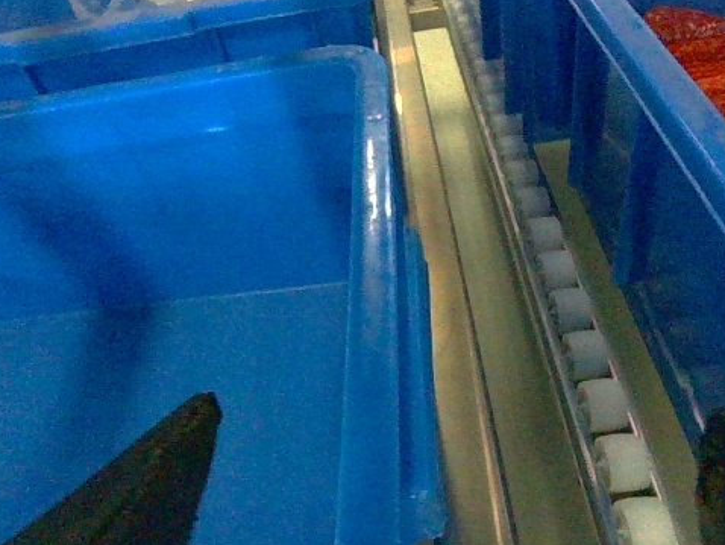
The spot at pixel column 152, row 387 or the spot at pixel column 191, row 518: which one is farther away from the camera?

the spot at pixel column 152, row 387

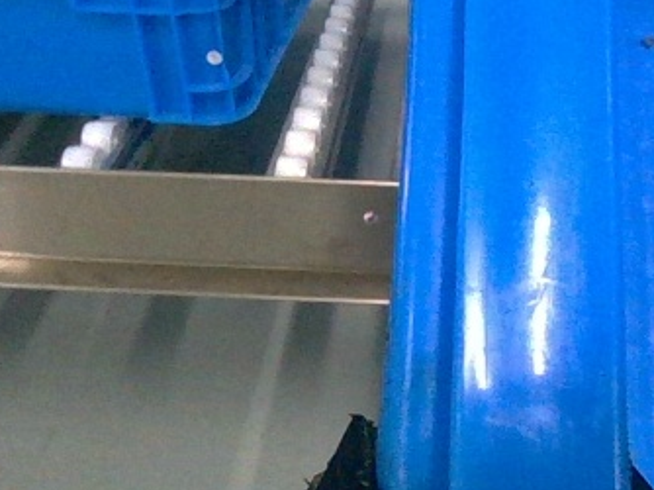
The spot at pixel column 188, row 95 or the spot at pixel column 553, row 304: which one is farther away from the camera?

the spot at pixel column 188, row 95

